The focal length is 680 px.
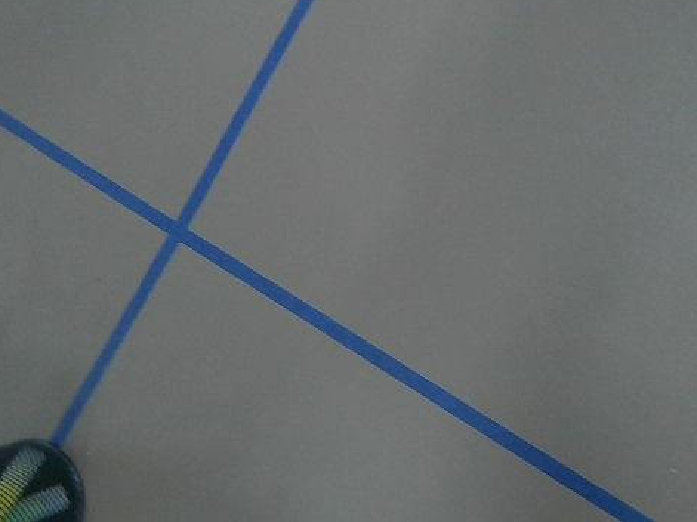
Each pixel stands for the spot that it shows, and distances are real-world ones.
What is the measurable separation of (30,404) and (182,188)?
0.595 ft

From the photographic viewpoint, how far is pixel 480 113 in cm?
42.2

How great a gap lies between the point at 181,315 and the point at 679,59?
35.1cm

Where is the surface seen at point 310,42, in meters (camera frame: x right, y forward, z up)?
(-0.026, 0.460, 0.147)

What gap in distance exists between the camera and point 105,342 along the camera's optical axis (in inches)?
18.61

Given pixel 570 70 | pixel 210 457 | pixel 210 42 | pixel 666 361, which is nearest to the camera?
pixel 666 361

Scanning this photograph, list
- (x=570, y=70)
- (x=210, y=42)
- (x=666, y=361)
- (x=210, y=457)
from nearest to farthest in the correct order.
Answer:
(x=666, y=361) → (x=570, y=70) → (x=210, y=457) → (x=210, y=42)

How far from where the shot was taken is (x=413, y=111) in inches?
17.10

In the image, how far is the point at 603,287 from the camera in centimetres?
38.8

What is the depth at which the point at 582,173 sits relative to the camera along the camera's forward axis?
1.312 feet

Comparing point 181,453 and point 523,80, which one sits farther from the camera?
point 181,453

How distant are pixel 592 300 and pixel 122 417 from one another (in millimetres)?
311

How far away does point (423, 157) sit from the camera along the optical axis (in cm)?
42.8

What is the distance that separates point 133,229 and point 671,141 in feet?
1.150

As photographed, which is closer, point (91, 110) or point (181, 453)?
point (181, 453)

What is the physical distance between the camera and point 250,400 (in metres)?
0.440

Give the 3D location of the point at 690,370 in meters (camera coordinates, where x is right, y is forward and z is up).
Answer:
(0.191, 0.370, -0.061)

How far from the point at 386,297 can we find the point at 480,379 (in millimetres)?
75

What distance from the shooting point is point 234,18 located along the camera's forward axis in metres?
0.478

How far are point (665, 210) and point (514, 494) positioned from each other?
0.186m

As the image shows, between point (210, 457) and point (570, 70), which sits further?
point (210, 457)

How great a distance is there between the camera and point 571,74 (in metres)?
0.409

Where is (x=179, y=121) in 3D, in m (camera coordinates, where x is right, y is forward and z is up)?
(-0.116, 0.479, 0.096)
